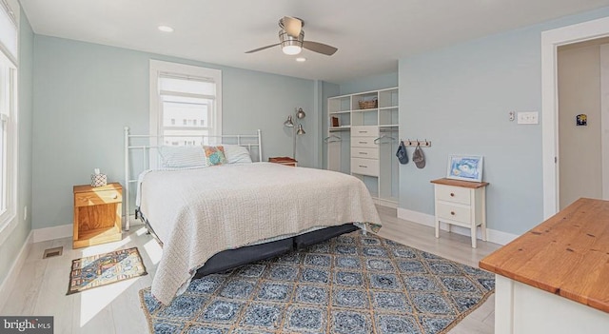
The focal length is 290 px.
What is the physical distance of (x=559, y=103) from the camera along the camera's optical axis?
154 inches

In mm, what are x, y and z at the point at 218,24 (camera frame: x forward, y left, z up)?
(2930, 857, 1420)

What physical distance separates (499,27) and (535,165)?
1464 millimetres

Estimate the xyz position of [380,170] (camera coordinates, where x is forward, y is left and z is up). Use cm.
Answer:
(507, -130, -7)

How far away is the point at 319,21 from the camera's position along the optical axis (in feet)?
9.36

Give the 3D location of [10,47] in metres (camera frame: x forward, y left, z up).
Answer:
(2.24, 2.23, 0.91)

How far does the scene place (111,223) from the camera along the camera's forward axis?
362 centimetres

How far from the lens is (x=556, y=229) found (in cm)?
116

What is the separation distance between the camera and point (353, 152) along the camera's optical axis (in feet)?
17.9

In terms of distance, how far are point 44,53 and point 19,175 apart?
1506 millimetres

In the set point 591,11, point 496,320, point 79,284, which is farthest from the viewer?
point 591,11

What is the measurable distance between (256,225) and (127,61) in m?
2.98

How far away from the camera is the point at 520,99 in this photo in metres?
3.08

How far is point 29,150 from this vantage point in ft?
10.2

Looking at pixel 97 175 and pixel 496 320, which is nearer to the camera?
pixel 496 320

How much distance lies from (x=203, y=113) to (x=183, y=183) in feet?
7.11

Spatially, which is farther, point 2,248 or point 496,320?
point 2,248

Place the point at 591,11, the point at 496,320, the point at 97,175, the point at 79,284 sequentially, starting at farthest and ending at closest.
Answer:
1. the point at 97,175
2. the point at 591,11
3. the point at 79,284
4. the point at 496,320

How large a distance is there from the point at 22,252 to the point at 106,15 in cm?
230

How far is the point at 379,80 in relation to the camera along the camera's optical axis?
17.5 feet

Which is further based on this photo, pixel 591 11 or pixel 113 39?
pixel 113 39

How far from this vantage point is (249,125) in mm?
4852

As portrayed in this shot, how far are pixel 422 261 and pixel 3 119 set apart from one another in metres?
3.62
